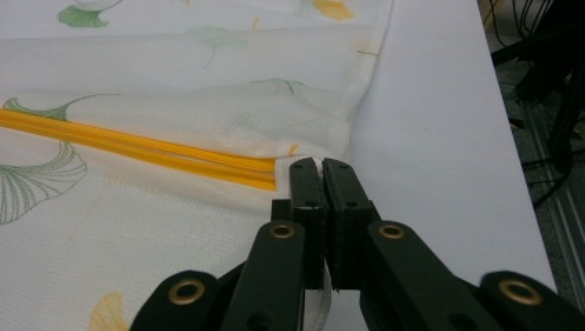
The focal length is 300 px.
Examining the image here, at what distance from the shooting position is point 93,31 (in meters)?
0.256

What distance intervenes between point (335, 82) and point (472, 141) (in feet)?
0.339

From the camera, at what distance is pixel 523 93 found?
3.820 ft

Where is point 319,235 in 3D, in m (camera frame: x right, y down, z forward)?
(0.007, 0.018, 0.079)

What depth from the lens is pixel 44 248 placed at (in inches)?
5.53

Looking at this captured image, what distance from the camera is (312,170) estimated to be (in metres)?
0.098

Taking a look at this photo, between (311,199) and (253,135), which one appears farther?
(253,135)

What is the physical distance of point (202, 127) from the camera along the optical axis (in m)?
0.179

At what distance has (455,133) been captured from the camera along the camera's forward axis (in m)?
0.203

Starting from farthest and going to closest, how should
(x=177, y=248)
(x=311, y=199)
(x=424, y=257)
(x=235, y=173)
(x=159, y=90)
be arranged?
(x=159, y=90), (x=235, y=173), (x=177, y=248), (x=311, y=199), (x=424, y=257)

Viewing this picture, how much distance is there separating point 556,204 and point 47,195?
1.205 meters

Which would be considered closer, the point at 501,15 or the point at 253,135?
the point at 253,135

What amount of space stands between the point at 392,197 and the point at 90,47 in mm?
257

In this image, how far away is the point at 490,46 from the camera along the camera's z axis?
4.430ft

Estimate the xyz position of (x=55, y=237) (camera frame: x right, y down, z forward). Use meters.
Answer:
(-0.116, 0.036, 0.146)

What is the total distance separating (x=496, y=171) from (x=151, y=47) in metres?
0.269

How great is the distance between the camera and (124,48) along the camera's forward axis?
24.1cm

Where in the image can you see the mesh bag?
(171, 228)
